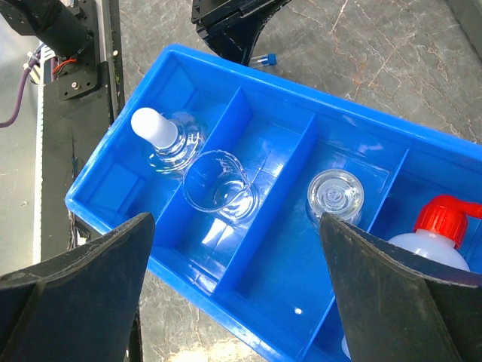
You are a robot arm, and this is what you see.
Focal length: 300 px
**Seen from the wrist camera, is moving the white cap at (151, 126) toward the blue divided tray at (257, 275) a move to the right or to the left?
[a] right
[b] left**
a

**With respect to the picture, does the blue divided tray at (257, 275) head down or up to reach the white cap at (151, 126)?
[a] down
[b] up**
b

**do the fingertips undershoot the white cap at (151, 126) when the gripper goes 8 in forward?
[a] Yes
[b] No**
b

